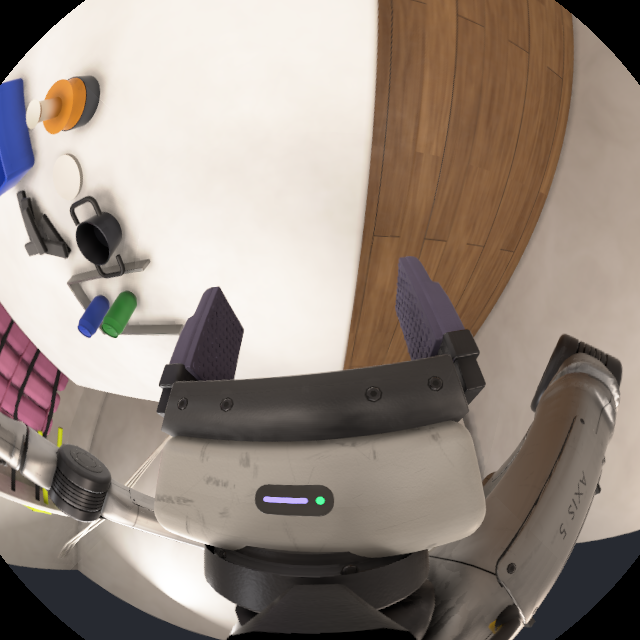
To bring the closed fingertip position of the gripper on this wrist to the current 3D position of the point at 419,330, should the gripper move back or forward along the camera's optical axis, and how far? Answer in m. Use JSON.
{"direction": "back", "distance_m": 0.035}

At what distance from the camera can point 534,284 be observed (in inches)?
41.95

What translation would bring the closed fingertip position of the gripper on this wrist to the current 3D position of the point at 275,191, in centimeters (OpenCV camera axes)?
(-5.6, -16.4, 16.2)

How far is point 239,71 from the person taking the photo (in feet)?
0.528

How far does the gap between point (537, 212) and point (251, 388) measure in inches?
67.24

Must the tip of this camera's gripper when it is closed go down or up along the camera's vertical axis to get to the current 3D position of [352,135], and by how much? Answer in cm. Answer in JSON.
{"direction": "up", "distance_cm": 21.9}

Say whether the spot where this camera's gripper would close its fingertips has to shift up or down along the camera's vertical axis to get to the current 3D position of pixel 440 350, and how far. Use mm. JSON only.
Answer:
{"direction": "down", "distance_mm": 24}

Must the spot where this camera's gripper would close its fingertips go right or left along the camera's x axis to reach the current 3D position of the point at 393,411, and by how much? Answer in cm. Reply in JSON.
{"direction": "right", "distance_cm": 2.4}

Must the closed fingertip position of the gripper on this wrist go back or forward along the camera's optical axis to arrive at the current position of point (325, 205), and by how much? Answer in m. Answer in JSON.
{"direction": "forward", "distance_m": 0.181}

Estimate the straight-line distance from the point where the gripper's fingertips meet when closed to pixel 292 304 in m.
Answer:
0.327

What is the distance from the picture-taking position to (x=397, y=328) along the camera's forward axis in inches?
64.90

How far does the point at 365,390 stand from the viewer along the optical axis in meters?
0.062

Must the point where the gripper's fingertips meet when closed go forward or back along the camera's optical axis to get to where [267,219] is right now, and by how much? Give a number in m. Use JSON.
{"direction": "forward", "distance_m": 0.193}

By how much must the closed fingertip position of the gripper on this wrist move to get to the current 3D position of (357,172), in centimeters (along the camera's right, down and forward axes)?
(5.5, -18.4, 14.4)

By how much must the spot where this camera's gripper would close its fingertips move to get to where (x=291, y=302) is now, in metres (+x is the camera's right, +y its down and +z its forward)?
(-0.049, -0.020, 0.319)

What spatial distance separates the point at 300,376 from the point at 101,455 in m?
2.758

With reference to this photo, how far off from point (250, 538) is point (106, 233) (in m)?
0.434

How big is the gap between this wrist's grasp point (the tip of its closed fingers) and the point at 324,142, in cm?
24.0

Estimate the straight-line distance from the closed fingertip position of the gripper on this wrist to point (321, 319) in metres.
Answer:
0.357

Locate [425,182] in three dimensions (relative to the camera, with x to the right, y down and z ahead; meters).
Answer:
(0.481, -0.627, 0.892)
